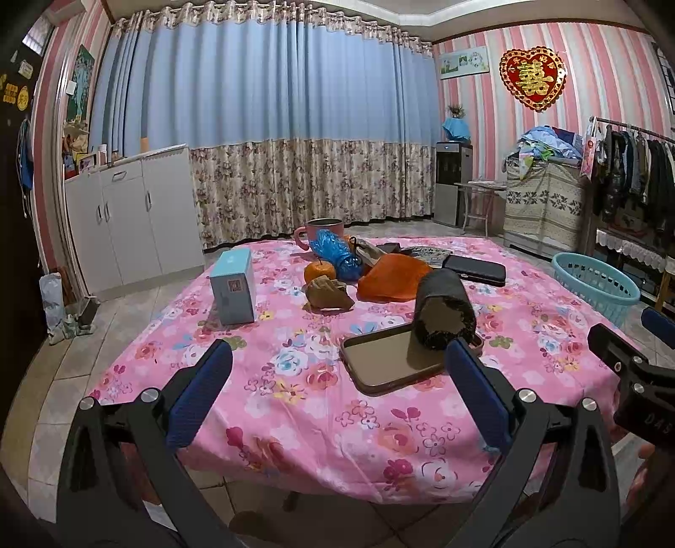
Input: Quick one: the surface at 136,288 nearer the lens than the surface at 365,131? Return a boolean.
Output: true
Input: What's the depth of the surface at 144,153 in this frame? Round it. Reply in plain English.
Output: Measured from the camera, the surface at 144,153 is 1.2 m away.
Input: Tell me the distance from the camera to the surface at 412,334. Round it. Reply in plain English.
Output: Seen from the camera, the surface at 412,334 lies at a depth of 0.3 m.
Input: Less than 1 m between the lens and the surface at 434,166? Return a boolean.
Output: false
